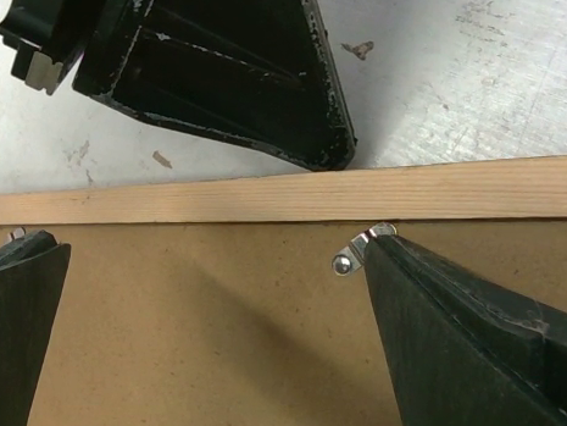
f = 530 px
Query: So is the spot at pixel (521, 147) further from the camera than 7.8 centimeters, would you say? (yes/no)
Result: Yes.
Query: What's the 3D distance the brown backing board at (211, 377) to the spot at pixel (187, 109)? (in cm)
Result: 9.5
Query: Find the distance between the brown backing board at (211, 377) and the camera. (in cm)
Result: 18.4
